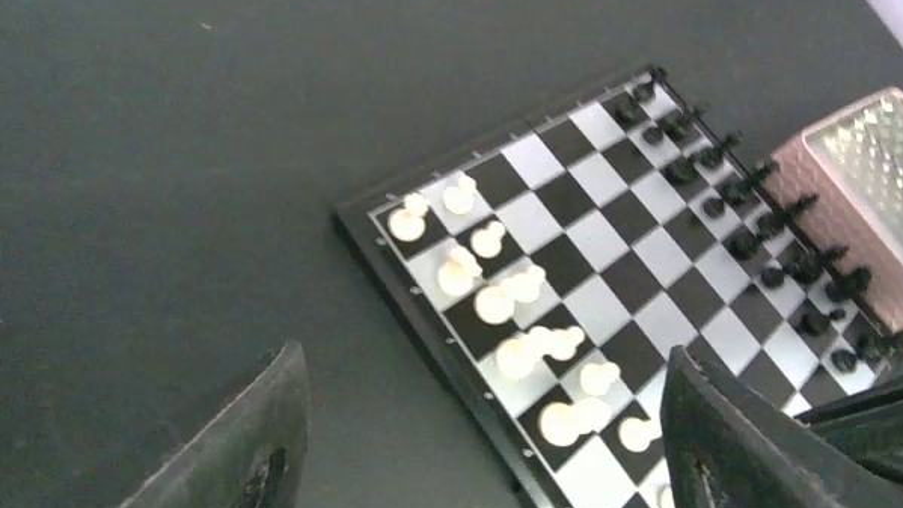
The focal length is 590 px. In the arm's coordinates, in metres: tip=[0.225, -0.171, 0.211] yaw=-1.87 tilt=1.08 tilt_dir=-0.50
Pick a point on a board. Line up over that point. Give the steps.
Board: pixel (664, 257)
Spot straight below the gripper: (322, 505)
Gap right in the picture ≈ 0.182 m
Gap up in the picture ≈ 0.143 m
Picture right, in the arm's axes = (cos(yaw), sin(yaw)) = (cos(-1.87), sin(-1.87)) = (-0.295, -0.956)
Picture up, in the arm's axes = (-sin(yaw), cos(yaw)) = (0.956, -0.295)
Move = gap right * picture right + gap up * picture up = 0.182 * (-0.295, -0.956) + 0.143 * (0.956, -0.295) = (0.083, -0.216) m
Goal = tip + move = (0.225, -0.171) + (0.083, -0.216) = (0.308, -0.387) m
Distance to move = sqrt(0.083^2 + (-0.216)^2) = 0.231 m
Lined up before the move (within 0.02 m)? 0.231 >= 0.02, so no
